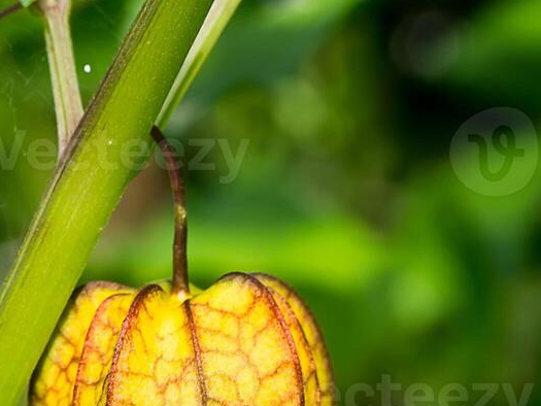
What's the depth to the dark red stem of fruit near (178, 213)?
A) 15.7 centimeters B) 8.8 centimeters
A)
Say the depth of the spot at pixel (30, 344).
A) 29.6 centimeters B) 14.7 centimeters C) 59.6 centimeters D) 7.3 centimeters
B)
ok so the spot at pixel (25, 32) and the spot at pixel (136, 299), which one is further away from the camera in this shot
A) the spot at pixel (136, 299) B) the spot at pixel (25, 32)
B)
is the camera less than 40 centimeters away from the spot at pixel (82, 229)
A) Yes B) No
A)
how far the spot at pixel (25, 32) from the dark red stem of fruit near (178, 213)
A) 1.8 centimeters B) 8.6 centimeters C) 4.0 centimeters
C)
